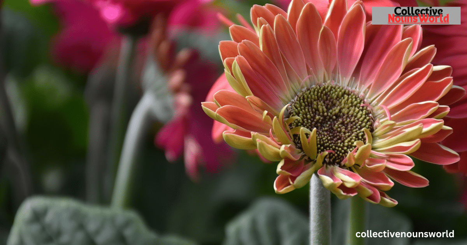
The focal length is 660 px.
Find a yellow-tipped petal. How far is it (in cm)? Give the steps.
Location: (399, 137)
Endpoints: (373, 146), (439, 128)
Size in pixels = sqrt((439 - 373)^2 + (146 - 128)^2) = 68 px
Physical size ≈ 2.2 cm
Depth = focal length * physical size / size in pixels = 660 * 2.2 / 68 = 21.4 cm
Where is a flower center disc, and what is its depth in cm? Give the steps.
Location: (331, 118)
Endpoints: (295, 97), (366, 140)
Size in pixels = sqrt((366 - 295)^2 + (140 - 97)^2) = 83 px
Physical size ≈ 2.8 cm
Depth = focal length * physical size / size in pixels = 660 * 2.8 / 83 = 22.3 cm
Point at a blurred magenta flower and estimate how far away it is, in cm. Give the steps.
Location: (188, 109)
Endpoints: (163, 25), (198, 178)
Size in pixels = sqrt((198 - 163)^2 + (178 - 25)^2) = 157 px
Physical size ≈ 7.8 cm
Depth = focal length * physical size / size in pixels = 660 * 7.8 / 157 = 32.8 cm
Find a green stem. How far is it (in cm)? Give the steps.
Location: (120, 105)
Endpoints: (109, 189), (128, 35)
Size in pixels = sqrt((128 - 109)^2 + (189 - 35)^2) = 155 px
Physical size ≈ 7.6 cm
Depth = focal length * physical size / size in pixels = 660 * 7.6 / 155 = 32.4 cm
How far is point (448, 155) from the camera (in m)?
0.211
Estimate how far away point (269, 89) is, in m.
0.222
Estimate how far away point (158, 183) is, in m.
0.405
